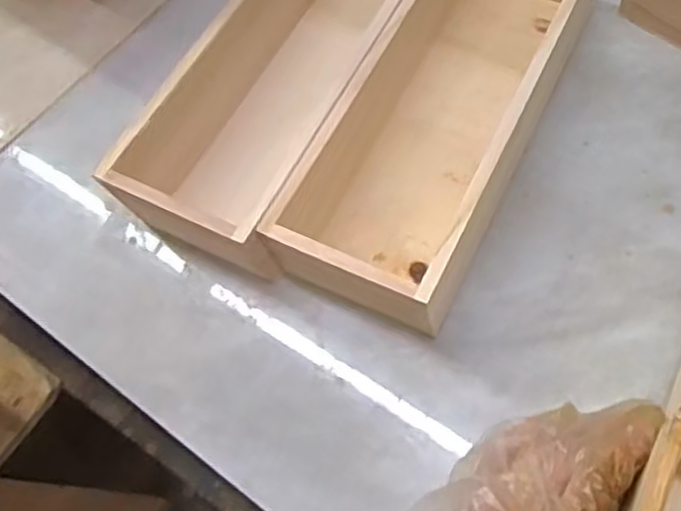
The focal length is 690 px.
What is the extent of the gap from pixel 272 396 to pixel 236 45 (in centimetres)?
21.8

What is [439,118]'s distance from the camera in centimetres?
45.2

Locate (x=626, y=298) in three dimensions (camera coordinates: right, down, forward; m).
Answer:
(0.164, 0.025, 0.381)

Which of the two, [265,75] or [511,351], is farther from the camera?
[265,75]

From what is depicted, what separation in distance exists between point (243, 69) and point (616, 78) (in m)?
0.25

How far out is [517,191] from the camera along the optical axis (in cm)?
41.7

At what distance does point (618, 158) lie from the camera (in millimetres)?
413

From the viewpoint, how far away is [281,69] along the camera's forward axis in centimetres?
49.3

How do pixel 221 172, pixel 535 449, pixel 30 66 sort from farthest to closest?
pixel 30 66, pixel 221 172, pixel 535 449

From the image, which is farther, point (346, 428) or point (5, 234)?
point (5, 234)

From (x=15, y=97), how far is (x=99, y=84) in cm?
5.6

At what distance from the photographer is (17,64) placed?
54.0 centimetres

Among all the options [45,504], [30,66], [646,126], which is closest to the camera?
[646,126]

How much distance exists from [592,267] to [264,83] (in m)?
0.26

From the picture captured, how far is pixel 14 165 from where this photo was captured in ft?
1.65

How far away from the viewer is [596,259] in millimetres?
393

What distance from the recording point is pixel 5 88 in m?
0.54

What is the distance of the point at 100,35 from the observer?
54.0 centimetres

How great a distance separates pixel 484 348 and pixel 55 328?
10.13 inches

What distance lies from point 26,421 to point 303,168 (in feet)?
1.55

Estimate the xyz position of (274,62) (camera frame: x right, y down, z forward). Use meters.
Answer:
(-0.046, -0.138, 0.491)

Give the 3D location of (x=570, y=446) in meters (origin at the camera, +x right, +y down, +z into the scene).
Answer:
(0.109, 0.088, 0.324)

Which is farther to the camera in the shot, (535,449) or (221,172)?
(221,172)
